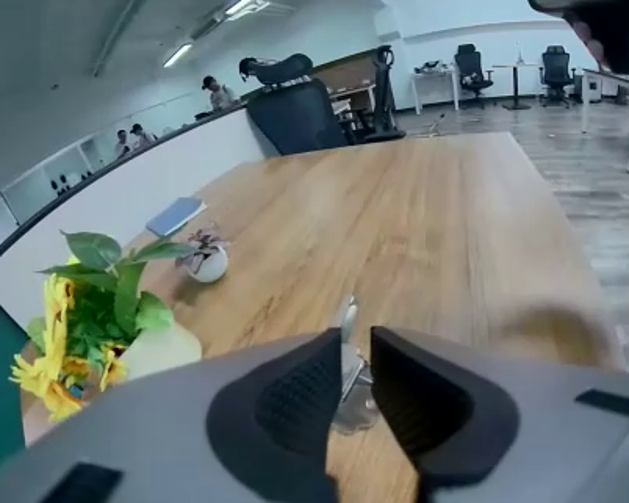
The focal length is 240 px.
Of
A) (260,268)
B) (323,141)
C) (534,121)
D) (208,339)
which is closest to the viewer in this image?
(208,339)

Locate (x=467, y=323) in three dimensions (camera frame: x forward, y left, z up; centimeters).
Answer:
(19.0, -13.8, -7.2)

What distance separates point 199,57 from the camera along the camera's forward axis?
4544 mm

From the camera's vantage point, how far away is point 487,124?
2.354 m

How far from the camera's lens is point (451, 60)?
2956 mm

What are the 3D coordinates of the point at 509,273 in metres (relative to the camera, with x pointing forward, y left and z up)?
(0.203, -0.204, -0.031)

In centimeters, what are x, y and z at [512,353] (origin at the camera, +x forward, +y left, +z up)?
(15.3, -15.9, -9.3)

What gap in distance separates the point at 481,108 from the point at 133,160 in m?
4.562

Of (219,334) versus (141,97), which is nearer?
(219,334)

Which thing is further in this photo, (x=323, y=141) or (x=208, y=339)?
(x=323, y=141)

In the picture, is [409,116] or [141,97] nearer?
[409,116]

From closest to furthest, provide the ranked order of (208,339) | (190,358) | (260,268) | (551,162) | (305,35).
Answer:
(190,358) < (208,339) < (260,268) < (551,162) < (305,35)

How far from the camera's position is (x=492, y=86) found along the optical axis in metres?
2.880

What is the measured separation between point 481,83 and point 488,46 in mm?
847

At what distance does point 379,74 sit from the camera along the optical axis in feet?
4.547

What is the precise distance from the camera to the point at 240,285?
13.51 inches

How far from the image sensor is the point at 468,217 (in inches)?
11.26

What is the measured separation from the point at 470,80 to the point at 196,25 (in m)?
5.619

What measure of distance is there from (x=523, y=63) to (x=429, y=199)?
184.49 inches

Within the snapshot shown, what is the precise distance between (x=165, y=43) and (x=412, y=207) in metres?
6.590

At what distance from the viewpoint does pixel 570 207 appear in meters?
0.995

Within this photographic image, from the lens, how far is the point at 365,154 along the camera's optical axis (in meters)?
0.596

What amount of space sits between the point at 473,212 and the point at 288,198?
375mm
